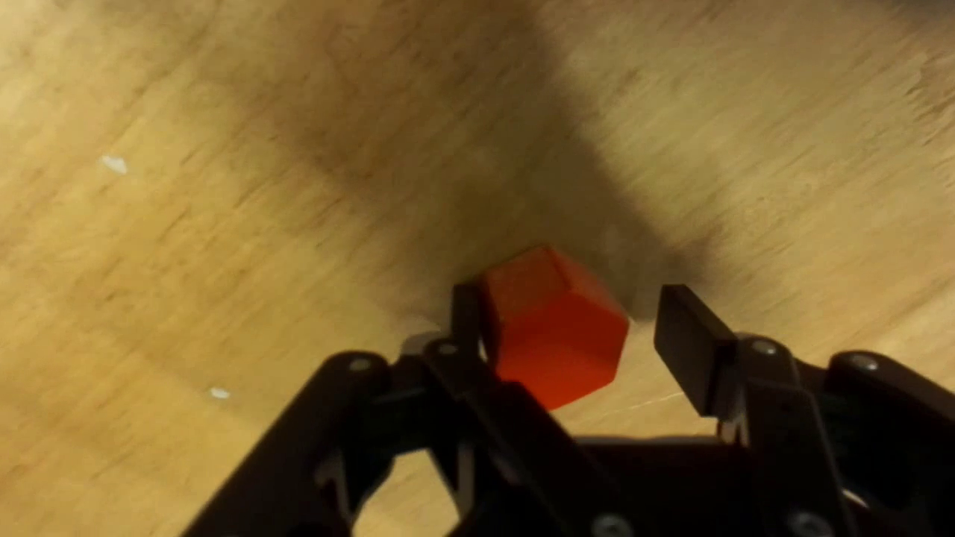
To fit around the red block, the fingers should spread 3.5 centimetres.
